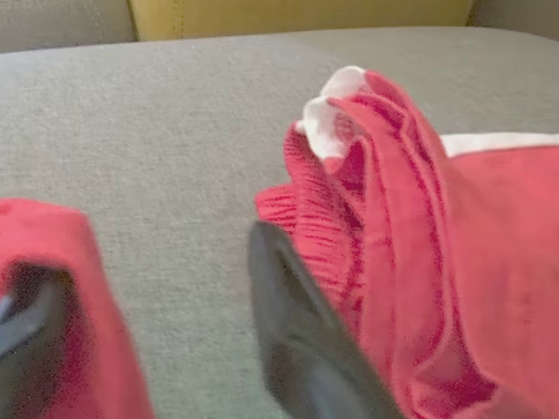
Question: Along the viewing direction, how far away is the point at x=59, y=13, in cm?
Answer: Roughly 47.7 centimeters.

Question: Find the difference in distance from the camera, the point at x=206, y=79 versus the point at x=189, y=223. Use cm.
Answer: Roughly 9.0 centimeters.

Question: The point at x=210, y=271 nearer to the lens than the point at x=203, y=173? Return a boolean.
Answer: True

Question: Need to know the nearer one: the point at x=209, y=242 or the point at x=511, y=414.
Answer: The point at x=511, y=414.

